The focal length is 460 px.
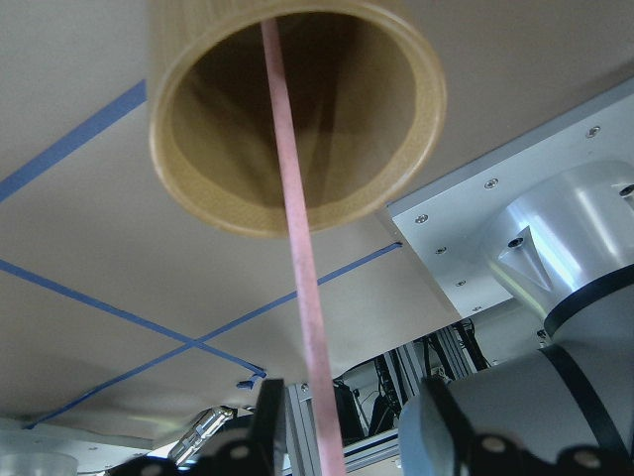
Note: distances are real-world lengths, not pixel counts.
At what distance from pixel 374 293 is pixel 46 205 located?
12.23 inches

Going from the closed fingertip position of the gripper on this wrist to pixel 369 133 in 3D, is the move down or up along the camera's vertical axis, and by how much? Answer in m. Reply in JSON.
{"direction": "up", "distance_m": 0.094}

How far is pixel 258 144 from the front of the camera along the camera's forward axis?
173 mm

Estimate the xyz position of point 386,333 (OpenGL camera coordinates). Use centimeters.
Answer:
(8.4, -11.9, -57.4)

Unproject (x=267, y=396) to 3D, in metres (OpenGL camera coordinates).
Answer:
(-0.016, -0.049, -0.143)

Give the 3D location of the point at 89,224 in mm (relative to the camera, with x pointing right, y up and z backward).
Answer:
(-154, 9, -309)

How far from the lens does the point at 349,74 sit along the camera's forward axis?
0.174 metres

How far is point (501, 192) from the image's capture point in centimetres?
37.4

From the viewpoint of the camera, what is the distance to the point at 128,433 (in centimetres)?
64.1

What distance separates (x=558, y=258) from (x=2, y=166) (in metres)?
0.384

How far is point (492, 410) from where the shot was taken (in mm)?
331

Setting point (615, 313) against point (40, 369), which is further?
point (40, 369)

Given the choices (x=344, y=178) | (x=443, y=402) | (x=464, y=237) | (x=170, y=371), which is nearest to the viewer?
(x=443, y=402)

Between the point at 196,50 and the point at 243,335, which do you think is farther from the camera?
the point at 243,335

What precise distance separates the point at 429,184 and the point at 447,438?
26.0 cm

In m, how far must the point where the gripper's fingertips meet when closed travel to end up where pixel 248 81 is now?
0.129

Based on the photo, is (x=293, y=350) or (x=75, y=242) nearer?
(x=75, y=242)

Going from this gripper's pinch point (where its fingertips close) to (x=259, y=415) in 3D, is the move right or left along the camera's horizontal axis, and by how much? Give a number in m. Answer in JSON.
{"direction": "left", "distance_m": 0.029}

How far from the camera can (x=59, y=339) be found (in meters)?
0.410

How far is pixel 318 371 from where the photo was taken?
0.428ft

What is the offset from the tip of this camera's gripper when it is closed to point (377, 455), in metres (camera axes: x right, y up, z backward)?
(0.134, -0.481, -0.980)

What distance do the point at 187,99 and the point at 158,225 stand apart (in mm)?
194

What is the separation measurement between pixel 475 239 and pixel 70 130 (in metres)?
0.331

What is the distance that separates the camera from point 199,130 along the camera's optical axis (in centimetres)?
15.1

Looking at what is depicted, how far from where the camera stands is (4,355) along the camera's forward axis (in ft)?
1.348

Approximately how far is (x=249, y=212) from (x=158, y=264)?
232mm

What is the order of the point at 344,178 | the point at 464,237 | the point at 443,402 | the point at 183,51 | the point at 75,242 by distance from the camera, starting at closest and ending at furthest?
the point at 183,51 → the point at 443,402 → the point at 344,178 → the point at 75,242 → the point at 464,237
